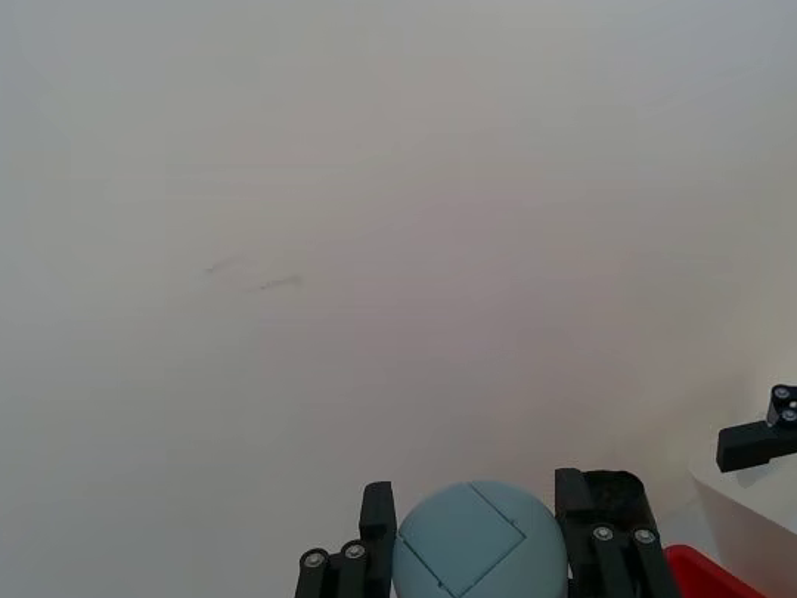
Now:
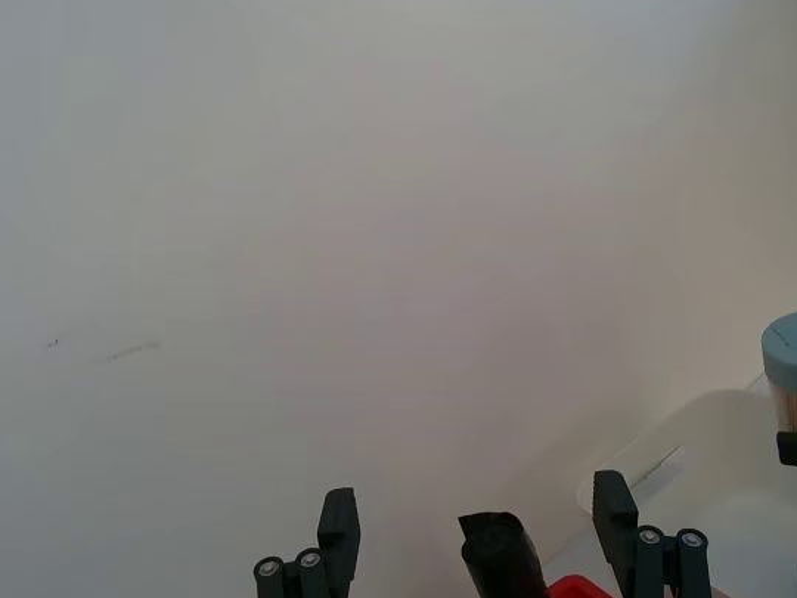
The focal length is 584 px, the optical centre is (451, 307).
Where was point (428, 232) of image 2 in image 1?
[554, 191]
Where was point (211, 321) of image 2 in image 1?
[349, 261]
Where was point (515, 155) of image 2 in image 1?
[644, 120]
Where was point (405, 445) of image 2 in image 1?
[516, 401]
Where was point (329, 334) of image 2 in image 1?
[454, 284]
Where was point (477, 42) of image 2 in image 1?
[615, 1]
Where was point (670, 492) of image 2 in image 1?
[781, 475]
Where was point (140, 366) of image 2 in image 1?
[284, 299]
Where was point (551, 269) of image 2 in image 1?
[669, 239]
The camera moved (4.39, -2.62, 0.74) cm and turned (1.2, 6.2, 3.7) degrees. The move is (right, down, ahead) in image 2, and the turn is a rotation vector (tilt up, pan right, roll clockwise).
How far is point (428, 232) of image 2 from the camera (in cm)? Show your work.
Same point in image 1: (554, 191)
Lens distortion: small
With the camera's turn undone = (554, 191) rotated by (-1.2, -6.2, -3.7) degrees = (482, 201)
Parallax in x = 482 − 428 = 54 px
Pixels from centre = 482 − 451 = 31 px
Depth = (focal length × move right − pixels from centre × move ahead) / parallax = (584 × 4.39 − 31 × 0.74) / 54 = (2563.76 − 22.94) / 54 = 2540.82 / 54 = 47.1 cm
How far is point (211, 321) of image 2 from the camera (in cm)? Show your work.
Same point in image 1: (349, 261)
Lens distortion: small
With the camera's turn undone = (349, 261) rotated by (-1.2, -6.2, -3.7) degrees = (280, 281)
Parallax in x = 280 − 211 = 69 px
Pixels from centre = 280 − 451 = -171 px
Depth = (focal length × move right − pixels from centre × move ahead) / parallax = (584 × 4.39 − (-171) × 0.74) / 69 = (2563.76 − (-126.54)) / 69 = 2690.3 / 69 = 39.0 cm
